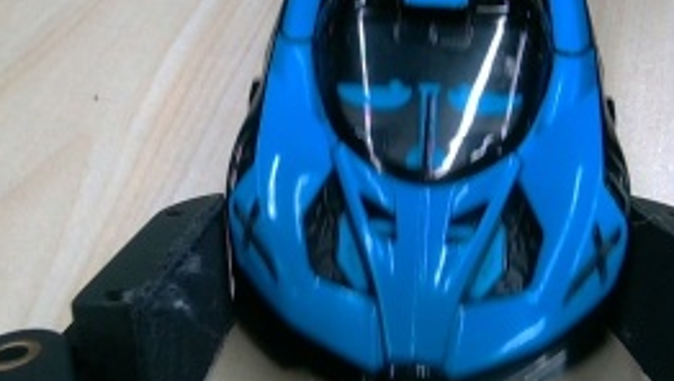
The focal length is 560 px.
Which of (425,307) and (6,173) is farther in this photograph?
(6,173)

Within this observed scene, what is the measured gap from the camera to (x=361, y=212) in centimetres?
8.2

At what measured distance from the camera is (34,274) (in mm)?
116

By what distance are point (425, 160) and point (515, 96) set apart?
0.019 metres

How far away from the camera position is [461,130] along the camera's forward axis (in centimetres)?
8.6

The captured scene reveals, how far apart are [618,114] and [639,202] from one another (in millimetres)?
46

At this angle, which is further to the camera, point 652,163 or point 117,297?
point 652,163

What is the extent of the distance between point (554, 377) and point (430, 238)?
4.0cm

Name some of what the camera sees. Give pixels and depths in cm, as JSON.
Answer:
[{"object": "blue toy car", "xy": [428, 142], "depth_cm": 8.6}]

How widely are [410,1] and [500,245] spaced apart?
0.044 meters

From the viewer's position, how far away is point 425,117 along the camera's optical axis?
3.44 inches

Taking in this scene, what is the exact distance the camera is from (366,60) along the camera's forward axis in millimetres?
93

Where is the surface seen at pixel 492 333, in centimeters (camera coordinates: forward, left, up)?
(7.5, -2.1, -2.0)

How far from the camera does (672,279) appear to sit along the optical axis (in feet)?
0.240

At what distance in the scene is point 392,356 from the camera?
0.076 m

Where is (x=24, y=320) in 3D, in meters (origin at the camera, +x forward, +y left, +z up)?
(0.111, 0.060, -0.025)

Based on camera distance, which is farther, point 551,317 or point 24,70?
point 24,70

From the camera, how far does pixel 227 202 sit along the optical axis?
9.2cm
